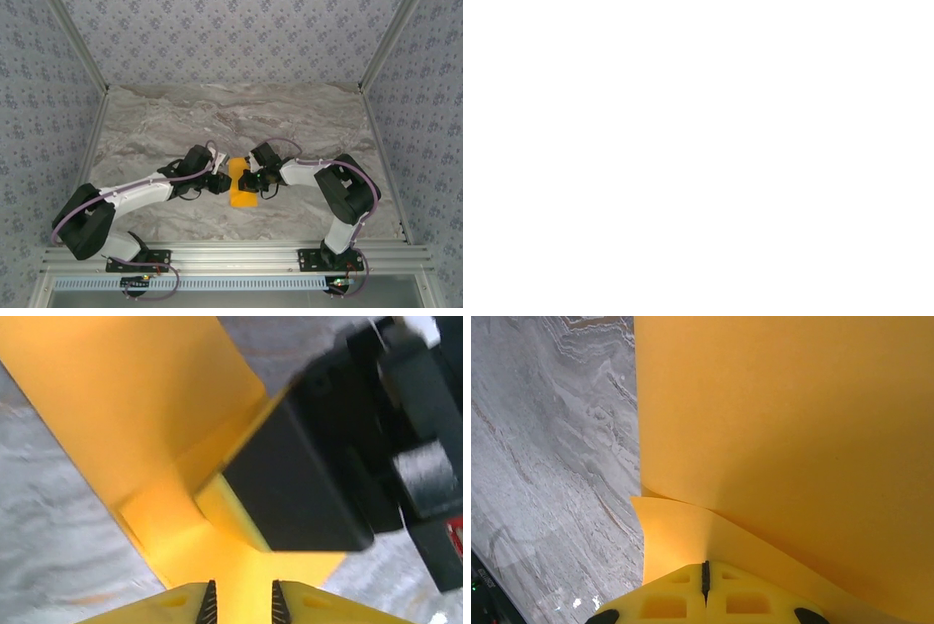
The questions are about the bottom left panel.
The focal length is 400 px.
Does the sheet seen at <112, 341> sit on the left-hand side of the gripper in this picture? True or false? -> True.
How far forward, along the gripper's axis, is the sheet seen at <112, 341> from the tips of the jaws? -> 10.4cm.
